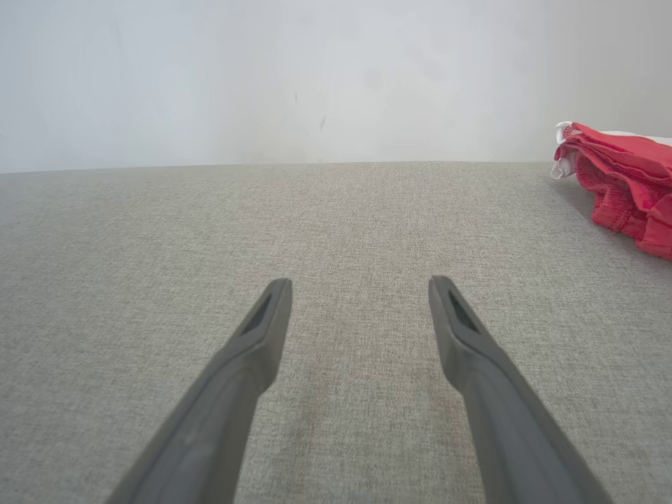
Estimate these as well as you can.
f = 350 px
* **farther target (the spot at x=236, y=180, the spot at x=113, y=376):** The spot at x=236, y=180.
* **the spot at x=362, y=417 camera depth:** 12.9 cm.
* **range delta the spot at x=191, y=176 minus the spot at x=631, y=438:** 23.2 cm.
* **measured depth of the spot at x=353, y=48:** 44.8 cm.
* **the spot at x=31, y=265 camera depth:** 23.4 cm.
